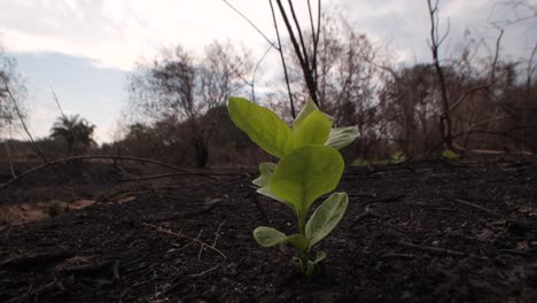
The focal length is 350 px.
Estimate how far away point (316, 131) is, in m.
0.343
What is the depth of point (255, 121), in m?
0.329
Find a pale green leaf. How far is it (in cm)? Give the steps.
Location: (306, 175)
Endpoints: (274, 194), (340, 155)
Size in pixels = √((340 - 274)² + (194 - 155)²) = 77 px
True size ≈ 6.5 cm
Distance from the camera = focal length × true size / size in pixels = 350 × 6.5 / 77 = 29.5 cm
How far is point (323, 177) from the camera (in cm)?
30.3
